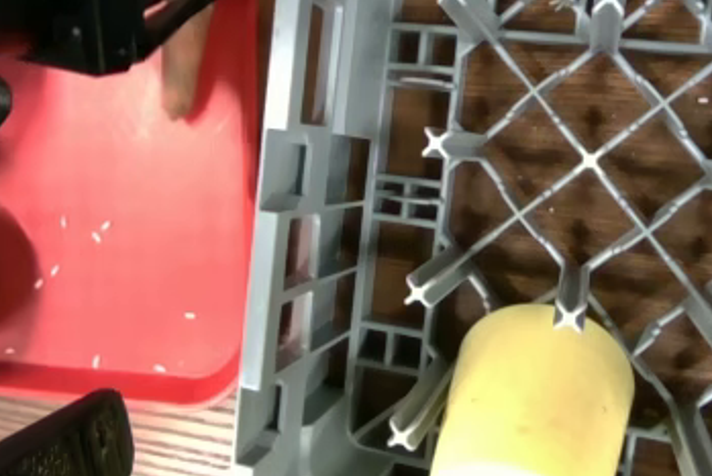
- fingertips → the yellow cup seen at [531, 417]: 113 millimetres
